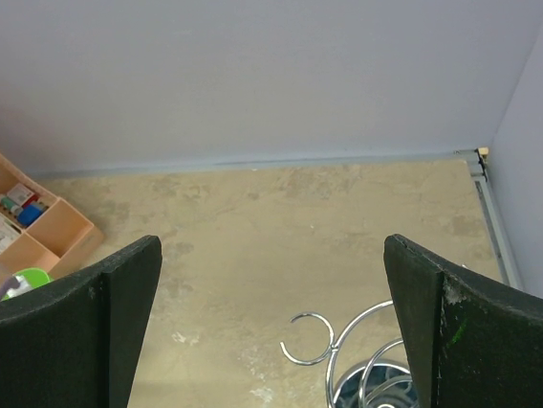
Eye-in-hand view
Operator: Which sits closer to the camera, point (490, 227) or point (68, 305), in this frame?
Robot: point (68, 305)
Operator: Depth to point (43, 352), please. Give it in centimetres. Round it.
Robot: roughly 7 centimetres
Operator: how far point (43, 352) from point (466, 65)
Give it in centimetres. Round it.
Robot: roughly 67 centimetres
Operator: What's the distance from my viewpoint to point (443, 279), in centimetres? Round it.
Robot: roughly 10 centimetres
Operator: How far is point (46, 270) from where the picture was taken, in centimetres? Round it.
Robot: roughly 68 centimetres
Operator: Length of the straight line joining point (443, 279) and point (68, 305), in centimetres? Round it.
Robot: roughly 9 centimetres
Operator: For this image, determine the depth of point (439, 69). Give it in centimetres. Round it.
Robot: roughly 60 centimetres
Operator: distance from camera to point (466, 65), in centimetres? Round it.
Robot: roughly 59 centimetres
